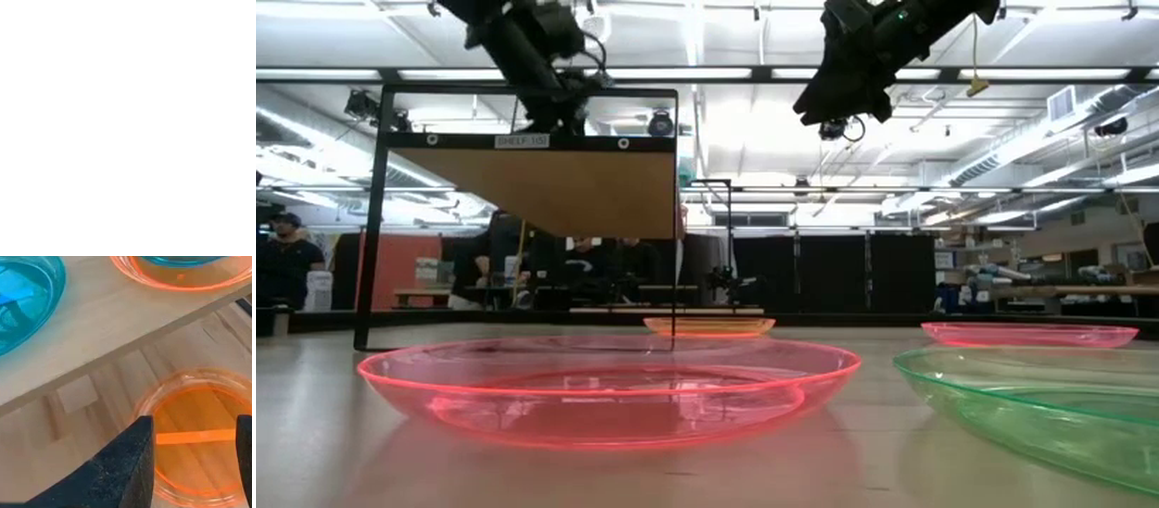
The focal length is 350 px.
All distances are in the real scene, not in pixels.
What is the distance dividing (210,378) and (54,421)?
18.4 cm

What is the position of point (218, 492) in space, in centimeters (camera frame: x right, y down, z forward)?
(8.9, 10.5, 33.2)

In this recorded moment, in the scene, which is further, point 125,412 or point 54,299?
point 125,412

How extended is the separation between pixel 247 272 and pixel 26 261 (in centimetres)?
20.4

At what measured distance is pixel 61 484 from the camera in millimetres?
67

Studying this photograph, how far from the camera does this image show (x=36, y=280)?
33.0 centimetres

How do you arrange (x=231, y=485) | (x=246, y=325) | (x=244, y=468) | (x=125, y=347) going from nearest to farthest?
(x=244, y=468), (x=125, y=347), (x=231, y=485), (x=246, y=325)

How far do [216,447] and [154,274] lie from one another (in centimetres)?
18.2

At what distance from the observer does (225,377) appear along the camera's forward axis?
0.40m

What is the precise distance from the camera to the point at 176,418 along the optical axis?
0.38 m

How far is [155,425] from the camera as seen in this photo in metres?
0.39

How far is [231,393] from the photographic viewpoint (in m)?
0.39

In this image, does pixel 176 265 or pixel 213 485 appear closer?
pixel 176 265

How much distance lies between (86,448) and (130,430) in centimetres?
30.0

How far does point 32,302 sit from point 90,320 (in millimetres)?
61

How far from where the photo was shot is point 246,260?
0.962 feet

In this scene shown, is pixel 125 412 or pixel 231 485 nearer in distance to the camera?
pixel 231 485

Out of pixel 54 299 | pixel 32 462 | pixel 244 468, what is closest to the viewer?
pixel 244 468

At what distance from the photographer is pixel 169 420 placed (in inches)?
15.16

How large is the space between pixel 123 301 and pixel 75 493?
0.25 m

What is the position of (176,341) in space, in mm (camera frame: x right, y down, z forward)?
(65, -52, 445)

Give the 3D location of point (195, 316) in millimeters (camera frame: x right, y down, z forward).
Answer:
(56, -53, 280)

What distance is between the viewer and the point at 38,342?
0.942 feet
